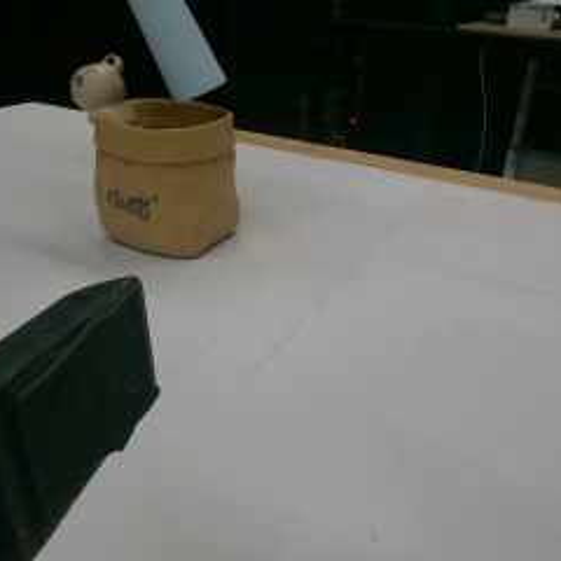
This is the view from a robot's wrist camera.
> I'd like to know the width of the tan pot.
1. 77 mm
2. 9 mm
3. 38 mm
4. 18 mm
1
